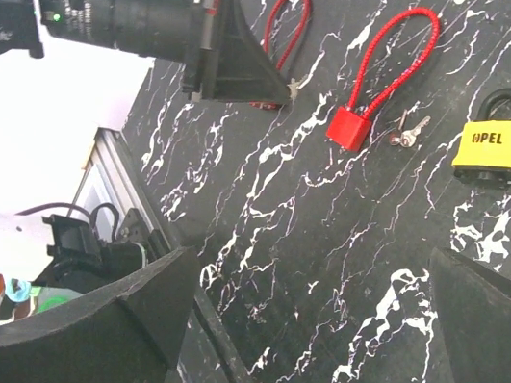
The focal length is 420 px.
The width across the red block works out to 3 centimetres.
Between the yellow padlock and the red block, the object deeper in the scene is the red block.
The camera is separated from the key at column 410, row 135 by 36 centimetres.
